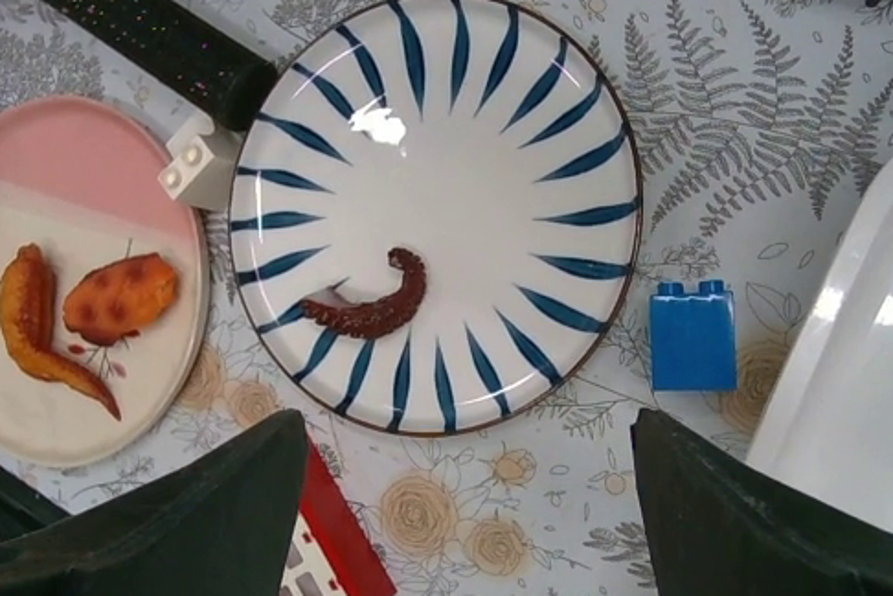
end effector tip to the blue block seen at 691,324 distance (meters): 0.157
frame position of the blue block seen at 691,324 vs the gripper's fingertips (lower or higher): higher
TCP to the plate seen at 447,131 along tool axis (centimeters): 20.8
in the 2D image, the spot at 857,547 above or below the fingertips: below
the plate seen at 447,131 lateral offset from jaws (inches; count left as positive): 0.5
